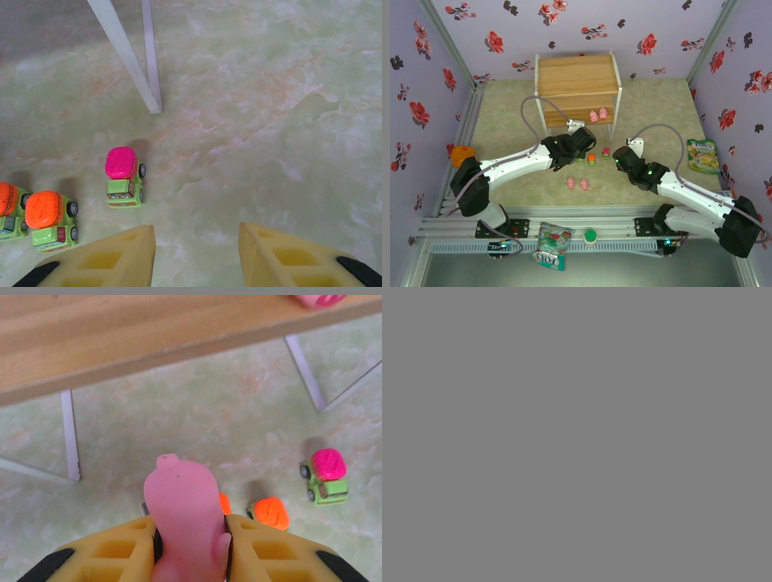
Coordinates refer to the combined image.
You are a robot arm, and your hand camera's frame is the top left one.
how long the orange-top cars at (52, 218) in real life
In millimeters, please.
54 mm
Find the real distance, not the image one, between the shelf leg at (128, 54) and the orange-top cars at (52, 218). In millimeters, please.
145 mm
